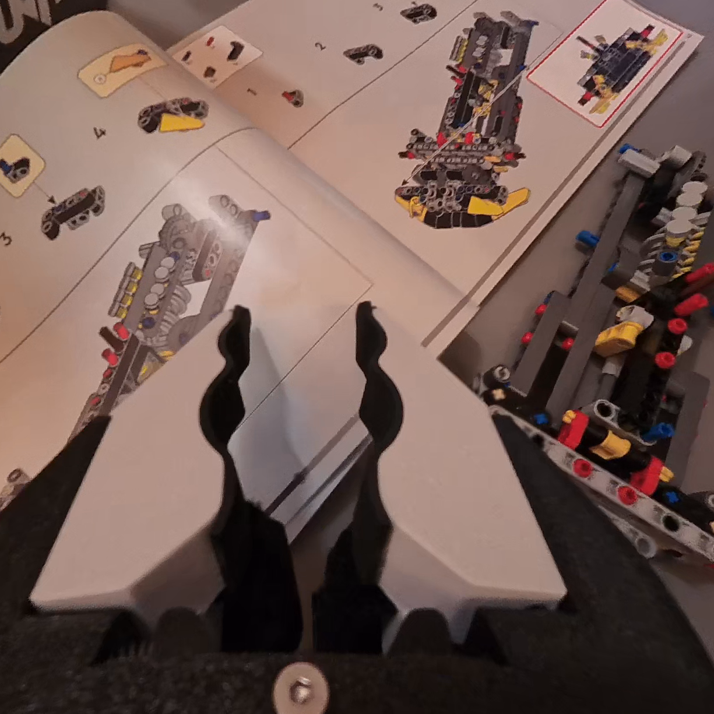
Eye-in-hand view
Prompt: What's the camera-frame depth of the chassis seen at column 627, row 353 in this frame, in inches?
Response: 7.8 in.

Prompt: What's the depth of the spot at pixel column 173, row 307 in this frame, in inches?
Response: 6.2 in.

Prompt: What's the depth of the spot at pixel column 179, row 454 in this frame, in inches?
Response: 3.2 in.

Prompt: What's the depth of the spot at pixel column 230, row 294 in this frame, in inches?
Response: 6.2 in.

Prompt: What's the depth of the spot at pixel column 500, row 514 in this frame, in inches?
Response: 3.0 in.

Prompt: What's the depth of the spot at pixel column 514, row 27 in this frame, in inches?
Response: 11.0 in.

